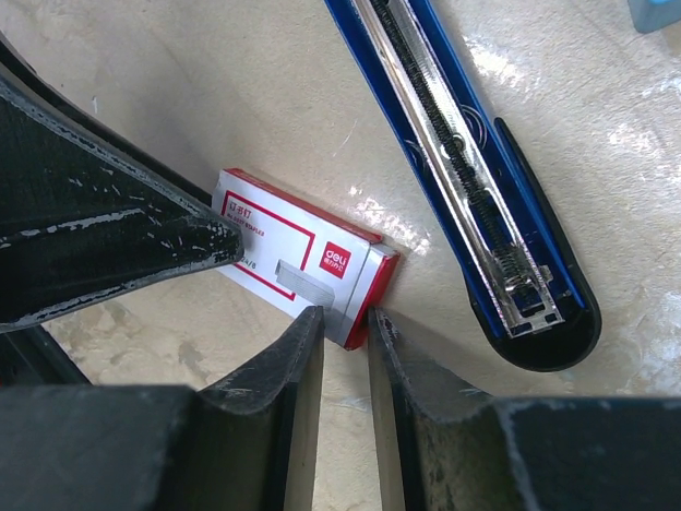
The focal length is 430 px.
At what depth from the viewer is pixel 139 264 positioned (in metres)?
0.136

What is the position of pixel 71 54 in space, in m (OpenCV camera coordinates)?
(-0.136, -0.102, 0.219)

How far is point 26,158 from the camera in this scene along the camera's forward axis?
114mm

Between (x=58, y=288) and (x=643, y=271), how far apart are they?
0.537ft

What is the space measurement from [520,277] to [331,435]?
4.14 inches

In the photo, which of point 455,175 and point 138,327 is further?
point 138,327

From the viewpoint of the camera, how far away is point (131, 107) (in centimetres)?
20.2

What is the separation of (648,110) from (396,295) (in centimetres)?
8.8

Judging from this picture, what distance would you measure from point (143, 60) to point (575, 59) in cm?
17.5

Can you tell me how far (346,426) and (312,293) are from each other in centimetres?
5.6

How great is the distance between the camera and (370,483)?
164 mm

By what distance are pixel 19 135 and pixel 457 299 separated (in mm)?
132

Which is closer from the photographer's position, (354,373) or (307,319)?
(307,319)

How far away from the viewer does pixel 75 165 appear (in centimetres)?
12.0

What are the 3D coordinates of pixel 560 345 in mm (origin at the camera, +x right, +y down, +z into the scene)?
(53, 22, 102)

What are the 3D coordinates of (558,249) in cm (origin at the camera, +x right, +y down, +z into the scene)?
(5.2, -0.1, 10.1)

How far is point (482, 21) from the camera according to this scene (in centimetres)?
12.5

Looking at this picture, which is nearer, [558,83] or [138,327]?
[558,83]

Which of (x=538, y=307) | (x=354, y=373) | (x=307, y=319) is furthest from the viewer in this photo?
(x=354, y=373)

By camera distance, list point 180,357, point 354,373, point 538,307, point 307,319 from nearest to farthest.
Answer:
point 538,307 < point 307,319 < point 354,373 < point 180,357

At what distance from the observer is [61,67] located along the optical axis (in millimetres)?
224

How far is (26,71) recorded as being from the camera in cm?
13.5

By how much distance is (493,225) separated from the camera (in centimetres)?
10.6
